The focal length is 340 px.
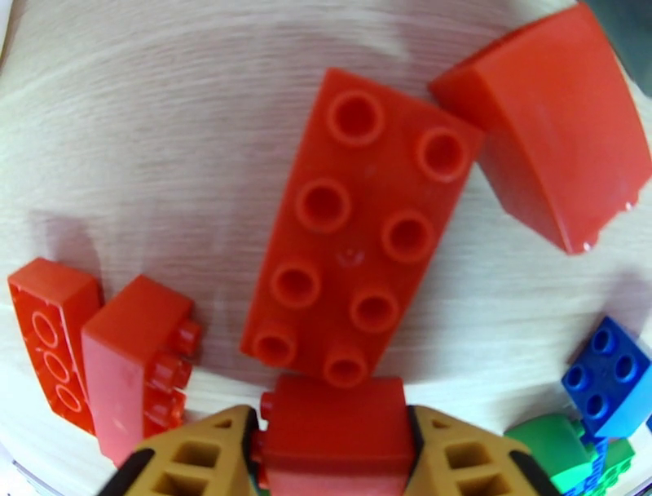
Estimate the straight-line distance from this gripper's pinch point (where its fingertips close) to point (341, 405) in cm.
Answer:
1.0

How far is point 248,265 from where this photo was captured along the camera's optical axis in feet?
0.29

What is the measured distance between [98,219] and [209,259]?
0.04 metres

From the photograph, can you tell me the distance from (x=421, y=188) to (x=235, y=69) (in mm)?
51

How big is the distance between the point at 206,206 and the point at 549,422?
0.488 feet

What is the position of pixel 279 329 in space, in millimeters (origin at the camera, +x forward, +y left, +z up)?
(68, 10, -15)

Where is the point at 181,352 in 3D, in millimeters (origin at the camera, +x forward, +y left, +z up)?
(86, 41, -27)

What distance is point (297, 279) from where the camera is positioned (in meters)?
0.07

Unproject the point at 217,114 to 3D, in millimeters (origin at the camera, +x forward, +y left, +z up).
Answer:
(74, 27, 34)

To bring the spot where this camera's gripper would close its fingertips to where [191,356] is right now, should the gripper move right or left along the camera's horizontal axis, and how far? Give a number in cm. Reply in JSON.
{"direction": "left", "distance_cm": 4.7}

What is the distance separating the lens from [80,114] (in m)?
0.07

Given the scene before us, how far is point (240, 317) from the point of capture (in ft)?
0.31

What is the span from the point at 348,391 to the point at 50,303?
90 millimetres

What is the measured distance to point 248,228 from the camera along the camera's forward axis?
0.08 metres

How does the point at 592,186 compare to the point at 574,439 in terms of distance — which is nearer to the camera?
the point at 592,186

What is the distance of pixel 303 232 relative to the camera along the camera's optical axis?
62 millimetres

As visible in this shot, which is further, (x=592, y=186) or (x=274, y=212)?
(x=274, y=212)

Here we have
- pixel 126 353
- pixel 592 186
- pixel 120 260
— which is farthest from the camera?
pixel 120 260

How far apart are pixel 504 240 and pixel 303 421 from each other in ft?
0.23

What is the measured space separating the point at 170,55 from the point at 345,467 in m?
0.11

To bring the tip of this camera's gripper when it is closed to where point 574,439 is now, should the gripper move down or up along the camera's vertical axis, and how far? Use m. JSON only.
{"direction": "down", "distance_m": 0.026}

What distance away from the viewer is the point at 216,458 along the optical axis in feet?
0.23

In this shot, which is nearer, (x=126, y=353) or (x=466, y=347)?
(x=126, y=353)

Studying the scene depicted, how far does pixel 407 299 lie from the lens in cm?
6.7

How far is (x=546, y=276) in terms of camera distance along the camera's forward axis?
0.09m

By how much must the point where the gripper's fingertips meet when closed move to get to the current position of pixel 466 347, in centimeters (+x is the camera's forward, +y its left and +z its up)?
(0.5, -3.9, 2.1)

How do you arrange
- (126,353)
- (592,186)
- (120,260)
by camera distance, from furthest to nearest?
1. (120,260)
2. (126,353)
3. (592,186)
